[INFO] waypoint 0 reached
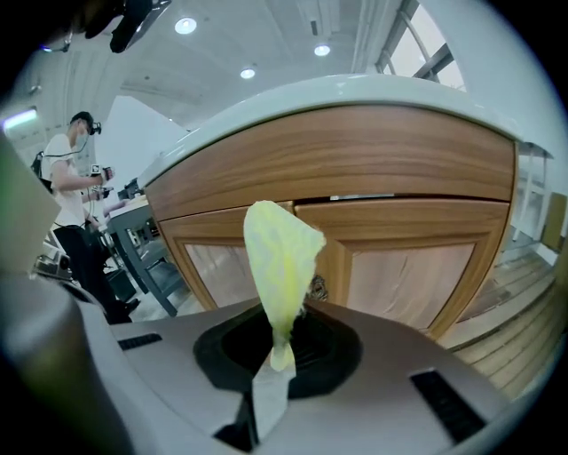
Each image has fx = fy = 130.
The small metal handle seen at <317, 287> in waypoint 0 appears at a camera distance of 14.8 cm.
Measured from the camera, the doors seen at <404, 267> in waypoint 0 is 10.8 cm away.
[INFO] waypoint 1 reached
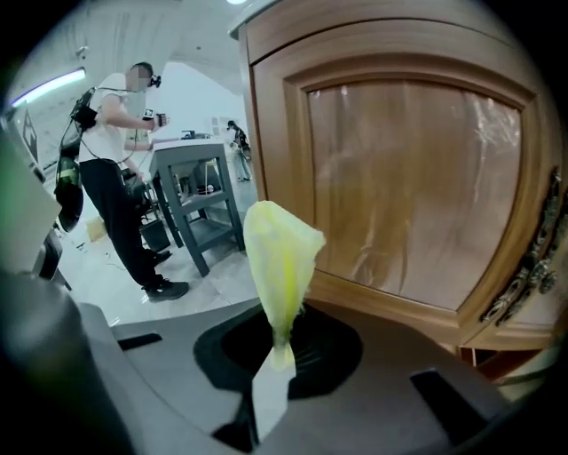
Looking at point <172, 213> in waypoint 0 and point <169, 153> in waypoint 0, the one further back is point <172, 213> in waypoint 0.
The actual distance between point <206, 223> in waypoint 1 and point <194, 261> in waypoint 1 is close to 49.7 cm.
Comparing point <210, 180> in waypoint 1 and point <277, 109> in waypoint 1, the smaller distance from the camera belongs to point <277, 109> in waypoint 1.
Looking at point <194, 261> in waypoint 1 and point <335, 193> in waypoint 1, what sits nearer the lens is point <335, 193> in waypoint 1.
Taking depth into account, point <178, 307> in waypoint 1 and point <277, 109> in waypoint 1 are 90.8 cm apart.
